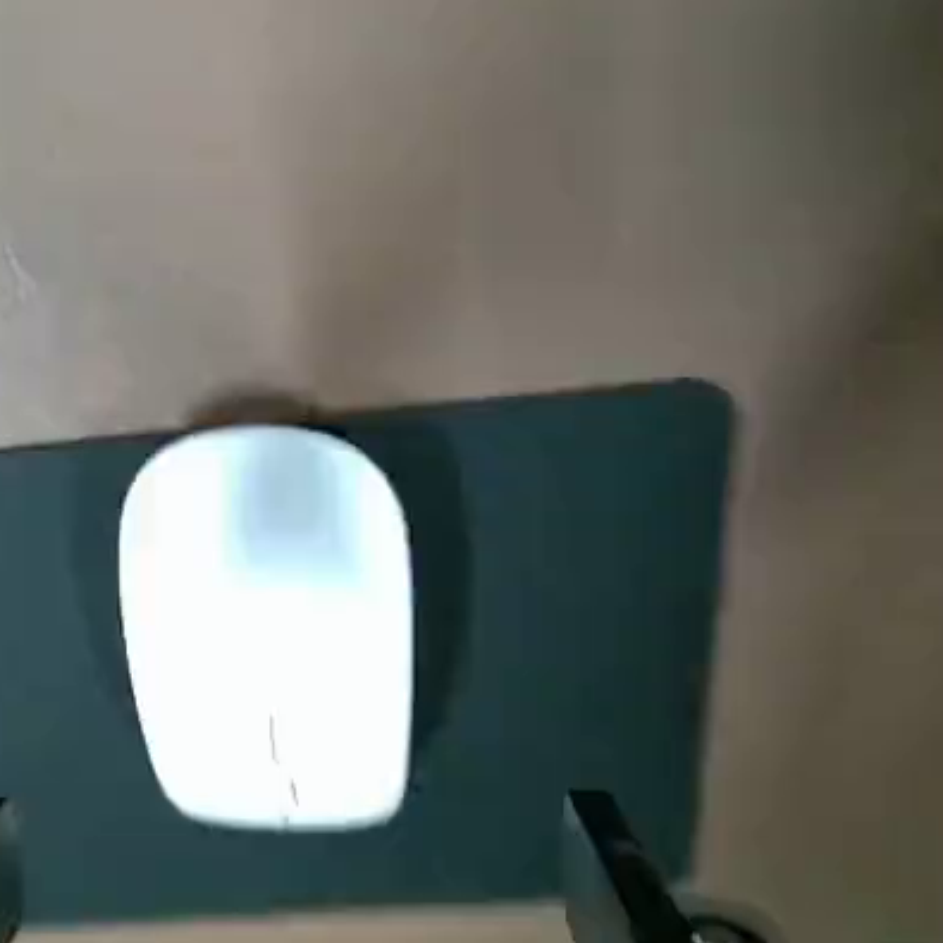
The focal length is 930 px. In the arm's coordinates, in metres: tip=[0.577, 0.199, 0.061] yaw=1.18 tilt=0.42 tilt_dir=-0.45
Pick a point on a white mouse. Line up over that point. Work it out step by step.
White mouse: pixel (263, 543)
Spot straight below the gripper: (312, 642)
Offset right in the image ≈ -0.009 m
Offset up in the image ≈ 0.024 m
Image right, in the arm's axes = (cos(yaw), sin(yaw)) = (cos(1.18), sin(1.18)) = (0.381, 0.925)
Image up, in the arm's axes = (-sin(yaw), cos(yaw)) = (-0.925, 0.381)
Move = offset right × image right + offset up × image up = -0.009 × (0.381, 0.925) + 0.024 × (-0.925, 0.381) = (-0.026, 0.001) m
New position = tip + move = (0.577, 0.199) + (-0.026, 0.001) = (0.551, 0.200) m
Distance to move = √((-0.026)² + 0.001²) = 0.026 m
Lined up before the move (within 0.02 m)? 0.026 ≥ 0.02, so no
